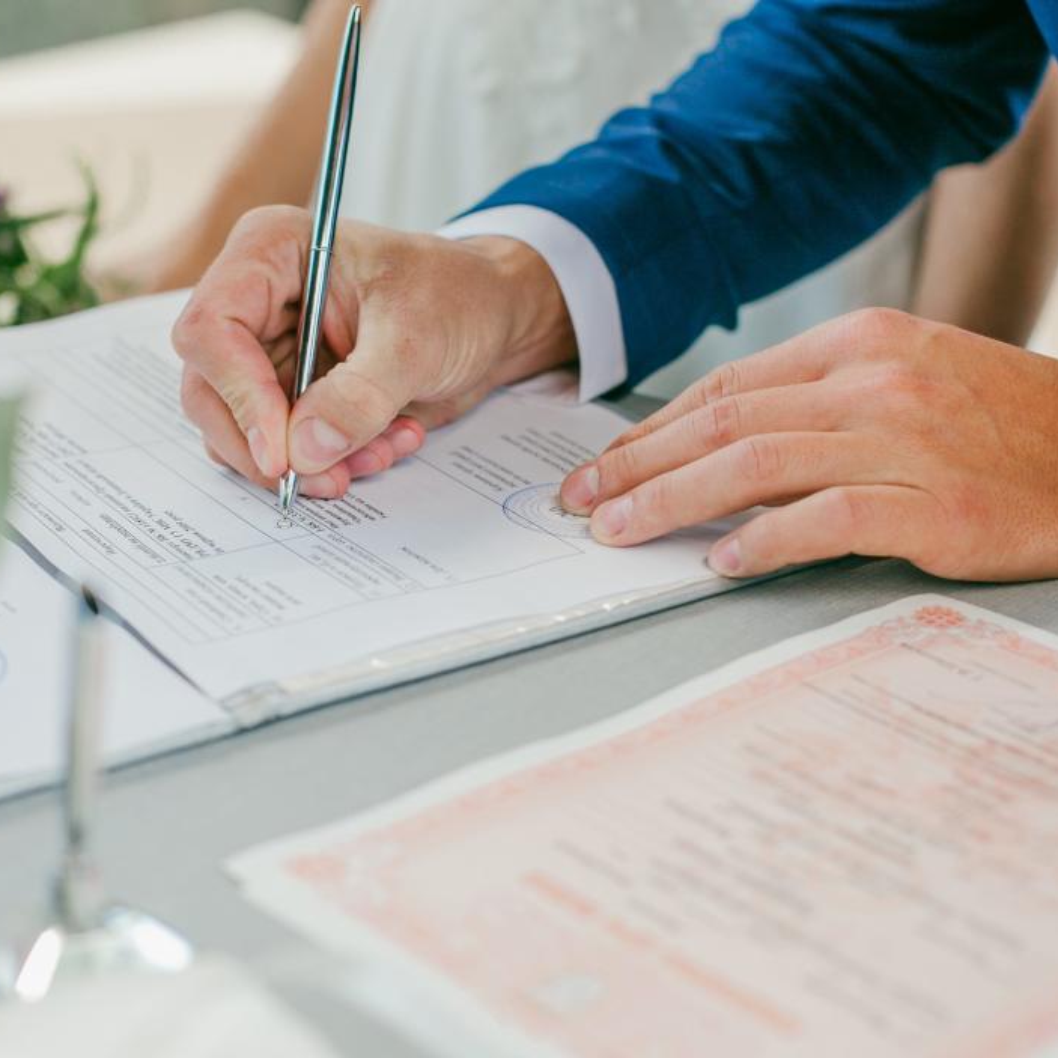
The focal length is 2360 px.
(1) Answer this for the image: the open document folder at column 270, row 560 closer to the camera than the white dress shirt cuff at column 571, row 282? (Y/N)
Solution: Y.
(2) Give me the depth of the spot at pixel column 729, row 243.
Solution: 0.928m.
(3) Let me know the depth of the spot at pixel column 814, row 538.
Solution: 0.710m.
